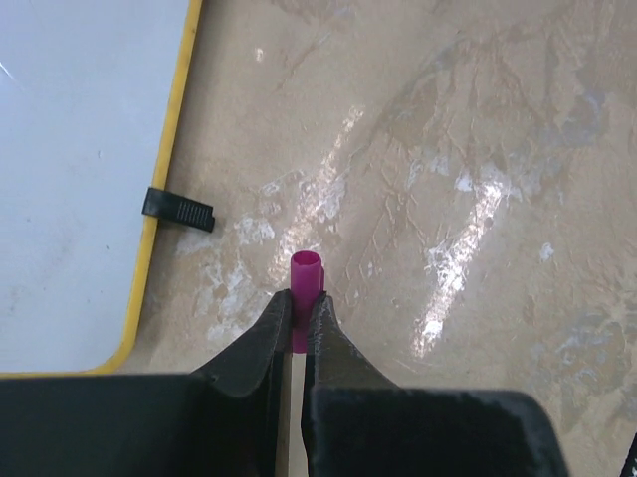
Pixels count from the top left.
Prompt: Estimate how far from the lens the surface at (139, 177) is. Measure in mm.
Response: Its depth is about 180 mm.

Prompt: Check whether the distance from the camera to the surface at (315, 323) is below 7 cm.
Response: no

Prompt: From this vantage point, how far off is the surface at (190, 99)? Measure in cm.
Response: Looks like 21.4 cm.

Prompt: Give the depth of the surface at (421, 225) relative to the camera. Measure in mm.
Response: Roughly 201 mm from the viewpoint.

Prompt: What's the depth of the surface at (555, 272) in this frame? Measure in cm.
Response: Roughly 19.5 cm.

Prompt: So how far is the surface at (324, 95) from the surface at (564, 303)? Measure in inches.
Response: Estimated: 6.5 in.

